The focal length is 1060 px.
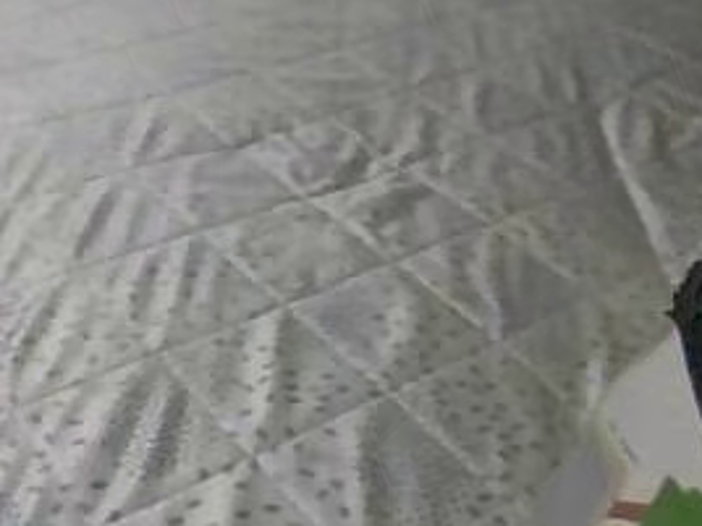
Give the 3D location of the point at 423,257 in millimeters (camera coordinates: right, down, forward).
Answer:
(48, -3, 754)

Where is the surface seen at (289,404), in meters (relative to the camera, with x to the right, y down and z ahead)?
(-0.037, 0.083, 0.627)

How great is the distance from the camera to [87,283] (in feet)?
2.260

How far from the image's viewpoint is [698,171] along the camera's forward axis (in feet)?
2.905

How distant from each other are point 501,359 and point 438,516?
0.442 feet

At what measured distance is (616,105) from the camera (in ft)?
3.131

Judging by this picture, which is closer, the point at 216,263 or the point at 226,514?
the point at 226,514

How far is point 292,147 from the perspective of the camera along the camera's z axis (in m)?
0.847

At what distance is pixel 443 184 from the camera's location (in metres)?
0.829

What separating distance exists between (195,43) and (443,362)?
45.0 centimetres

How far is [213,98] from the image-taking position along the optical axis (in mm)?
895

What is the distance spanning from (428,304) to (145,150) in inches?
10.34

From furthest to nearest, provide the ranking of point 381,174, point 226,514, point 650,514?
1. point 381,174
2. point 226,514
3. point 650,514

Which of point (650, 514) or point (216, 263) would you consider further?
point (216, 263)

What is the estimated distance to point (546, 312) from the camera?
0.722 m

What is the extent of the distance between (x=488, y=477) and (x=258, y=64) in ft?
1.595

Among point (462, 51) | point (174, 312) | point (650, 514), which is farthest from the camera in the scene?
point (462, 51)

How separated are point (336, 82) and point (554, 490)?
20.51 inches

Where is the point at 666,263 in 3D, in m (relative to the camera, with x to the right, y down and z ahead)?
(0.220, 0.000, 0.781)

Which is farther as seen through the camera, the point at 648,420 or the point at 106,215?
the point at 106,215

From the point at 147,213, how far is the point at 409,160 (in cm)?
21.7

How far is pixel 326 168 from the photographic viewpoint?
828 millimetres

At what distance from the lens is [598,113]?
3.080ft
